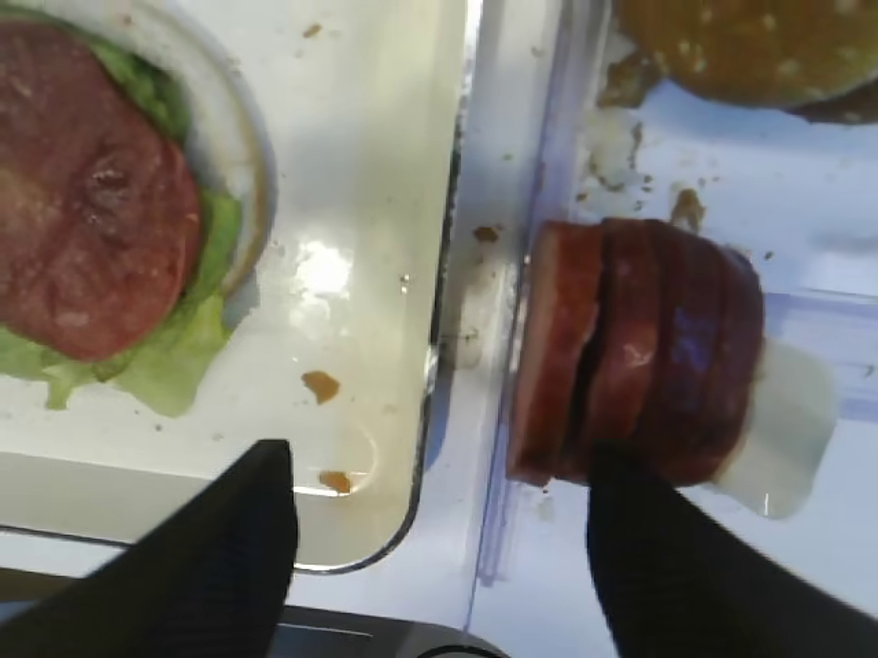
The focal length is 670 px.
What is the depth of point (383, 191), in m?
0.18
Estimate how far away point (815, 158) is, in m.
0.18
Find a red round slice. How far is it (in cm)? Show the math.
Position in the image: (99, 195)
Edges: (100, 63), (100, 359)
Size in pixels = 359 - 63 = 296 px
Real size ≈ 6.9 cm
Distance = focal length × real size / size in pixels = 670 × 6.9 / 296 = 15.6 cm
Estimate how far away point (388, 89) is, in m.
0.18
